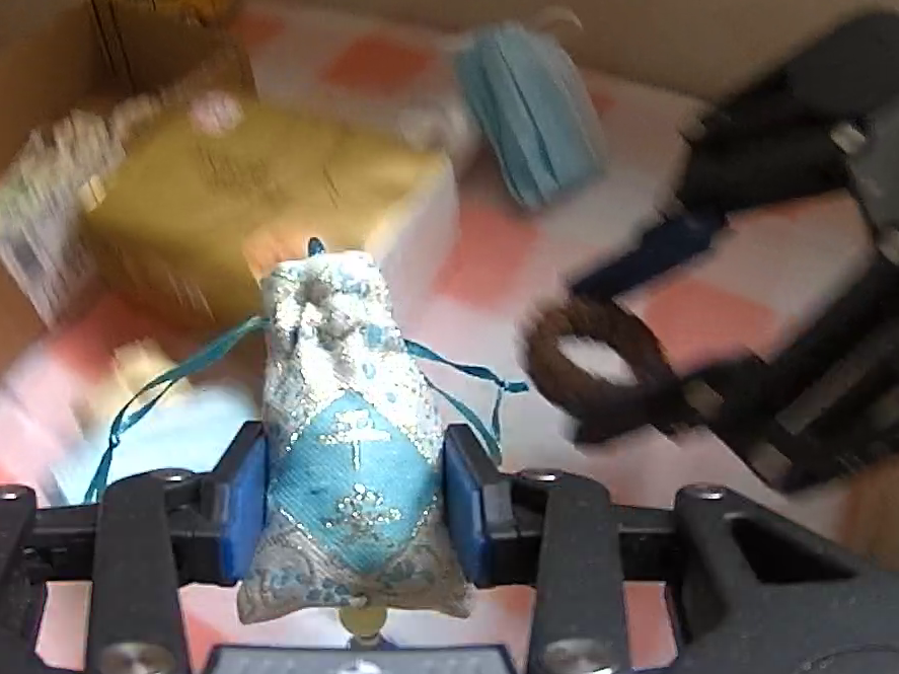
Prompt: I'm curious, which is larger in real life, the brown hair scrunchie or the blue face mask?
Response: blue face mask

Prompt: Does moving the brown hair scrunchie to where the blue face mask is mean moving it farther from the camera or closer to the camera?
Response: farther

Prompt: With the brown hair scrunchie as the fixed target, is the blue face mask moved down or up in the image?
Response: down

